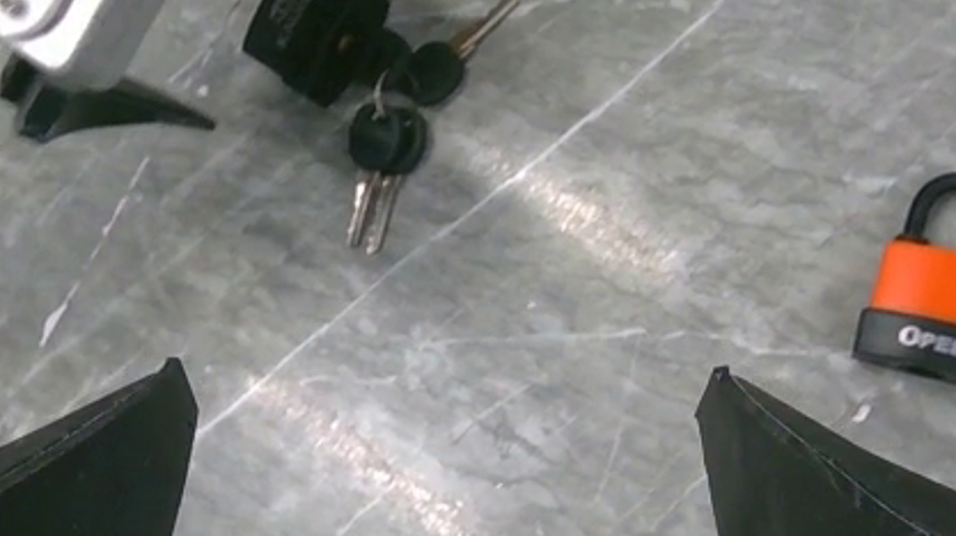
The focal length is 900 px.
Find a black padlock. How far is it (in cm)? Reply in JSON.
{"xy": [317, 28], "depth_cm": 39.0}
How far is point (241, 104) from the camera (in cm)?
43.3
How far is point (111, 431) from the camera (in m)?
0.119
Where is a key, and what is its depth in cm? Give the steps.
Location: (384, 136)
Edge pixels: (348, 225), (403, 106)
Size in the image = √((403 − 348)² + (225 − 106)²) = 131 px
Actual size ≈ 5.8 cm
Distance = focal length × actual size ÷ size in the image = 900 × 5.8 ÷ 131 = 39.8 cm
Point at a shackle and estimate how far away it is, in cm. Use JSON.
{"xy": [945, 186], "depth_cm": 31.3}
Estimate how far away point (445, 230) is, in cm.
38.5
